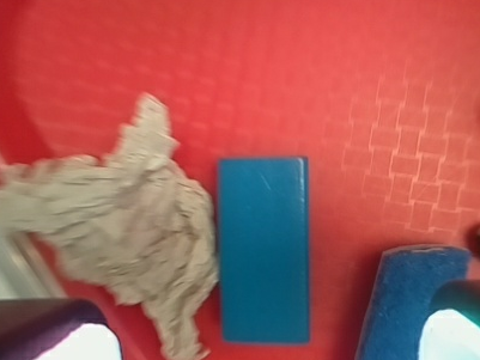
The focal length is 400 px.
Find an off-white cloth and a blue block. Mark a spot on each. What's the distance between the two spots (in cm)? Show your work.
Off-white cloth: pixel (128, 223), depth ~ 11.6 cm
Blue block: pixel (261, 191), depth ~ 12.7 cm
Difference across the image ~ 4.0 cm
Depth difference = 12.7 - 11.6 = 1.1 cm
Total distance = sqrt(difference across the image**2 + depth difference**2) = sqrt(4.0**2 + 1.1**2) = 4.1 cm
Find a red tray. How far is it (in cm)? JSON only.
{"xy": [357, 30], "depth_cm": 14.1}
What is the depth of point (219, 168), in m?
0.13
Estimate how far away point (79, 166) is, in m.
0.11
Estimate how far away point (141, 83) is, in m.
0.15
